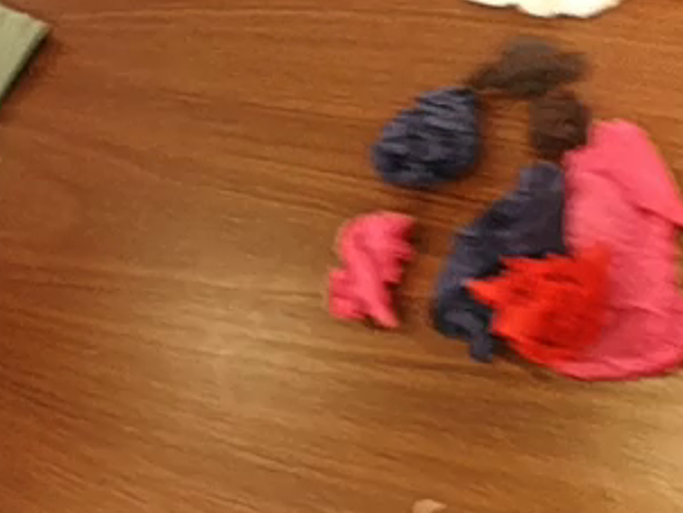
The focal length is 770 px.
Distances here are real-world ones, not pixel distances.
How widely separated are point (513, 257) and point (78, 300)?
16.6 cm

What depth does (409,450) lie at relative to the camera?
230mm

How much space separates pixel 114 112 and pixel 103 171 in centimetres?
2.7

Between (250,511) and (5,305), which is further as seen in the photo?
(5,305)

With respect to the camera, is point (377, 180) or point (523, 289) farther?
point (377, 180)

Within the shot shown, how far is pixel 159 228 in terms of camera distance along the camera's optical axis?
28.4cm

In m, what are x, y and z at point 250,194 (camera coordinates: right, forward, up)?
(-0.033, 0.277, 0.023)

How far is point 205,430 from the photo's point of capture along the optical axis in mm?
253

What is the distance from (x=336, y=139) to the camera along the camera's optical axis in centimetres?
27.3

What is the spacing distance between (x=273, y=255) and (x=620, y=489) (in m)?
0.138

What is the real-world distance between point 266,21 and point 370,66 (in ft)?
0.175

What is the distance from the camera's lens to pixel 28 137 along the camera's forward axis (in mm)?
323

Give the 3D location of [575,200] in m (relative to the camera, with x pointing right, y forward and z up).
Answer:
(0.070, 0.224, 0.017)

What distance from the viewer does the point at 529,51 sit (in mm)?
261

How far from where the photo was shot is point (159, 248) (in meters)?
0.282

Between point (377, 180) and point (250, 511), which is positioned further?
point (377, 180)

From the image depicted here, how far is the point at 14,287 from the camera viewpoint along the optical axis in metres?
0.299
